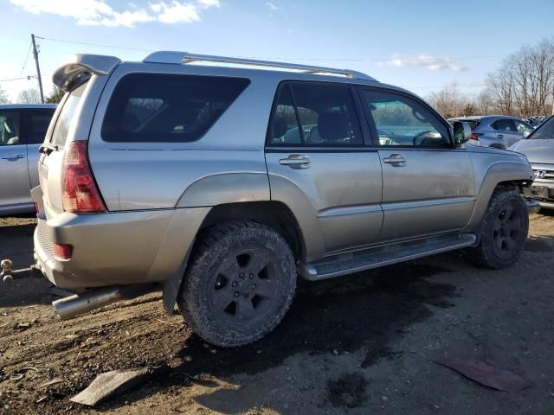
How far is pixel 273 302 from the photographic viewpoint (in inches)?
128

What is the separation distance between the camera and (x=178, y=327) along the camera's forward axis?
352 centimetres

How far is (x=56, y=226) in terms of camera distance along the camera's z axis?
2.53 meters

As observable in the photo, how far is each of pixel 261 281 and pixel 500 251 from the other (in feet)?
10.1

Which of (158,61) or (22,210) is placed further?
(22,210)

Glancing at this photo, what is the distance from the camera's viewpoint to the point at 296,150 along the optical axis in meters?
3.31

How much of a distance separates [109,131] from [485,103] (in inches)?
2188

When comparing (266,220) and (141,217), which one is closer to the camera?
(141,217)

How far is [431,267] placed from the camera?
4.97 m

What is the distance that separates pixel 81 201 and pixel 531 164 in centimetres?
713

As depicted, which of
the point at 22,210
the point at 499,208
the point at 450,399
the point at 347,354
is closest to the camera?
the point at 450,399

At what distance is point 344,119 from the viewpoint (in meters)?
3.76

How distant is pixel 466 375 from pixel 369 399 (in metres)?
0.72

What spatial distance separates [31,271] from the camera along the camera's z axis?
3.22 meters

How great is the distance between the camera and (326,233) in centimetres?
346

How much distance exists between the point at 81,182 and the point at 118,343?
1384 mm

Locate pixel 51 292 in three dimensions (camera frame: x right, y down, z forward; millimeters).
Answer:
(-2157, 816, 4141)

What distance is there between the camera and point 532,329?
3.47m

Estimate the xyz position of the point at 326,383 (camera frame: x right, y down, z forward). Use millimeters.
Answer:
(317, 1123, 2758)

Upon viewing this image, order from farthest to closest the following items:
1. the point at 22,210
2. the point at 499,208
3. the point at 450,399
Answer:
1. the point at 22,210
2. the point at 499,208
3. the point at 450,399

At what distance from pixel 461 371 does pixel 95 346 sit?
2.61 meters

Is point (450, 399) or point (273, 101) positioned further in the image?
point (273, 101)

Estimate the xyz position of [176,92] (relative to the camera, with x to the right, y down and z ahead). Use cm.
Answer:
(-69, -79, 295)
